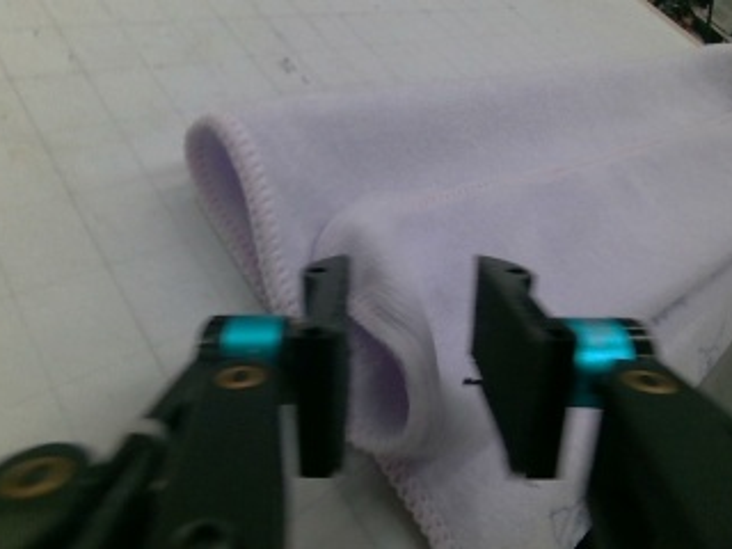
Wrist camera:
(1) What distance separates the towel at pixel (568, 172) from the camera?
Solution: Approx. 18.1 centimetres
(2) What distance separates the surface at (522, 524) from the camera?
Solution: Approx. 9.7 centimetres
(3) What distance separates the surface at (460, 357) from the camera?
Solution: Approx. 11.5 centimetres
(4) What distance separates the surface at (371, 211) from the camera?
Solution: Approx. 12.5 centimetres
(5) What distance separates the surface at (24, 101) from the camera?
Solution: Approx. 13.9 centimetres
(6) What distance separates the surface at (685, 147) from the camera?
Solution: Approx. 22.8 centimetres
(7) What depth would a depth sensor at the camera report for the surface at (35, 346)?
Solution: Approx. 10.3 centimetres
(8) What's the distance from my viewpoint to the surface at (698, 168)?
Solution: Approx. 22.4 centimetres
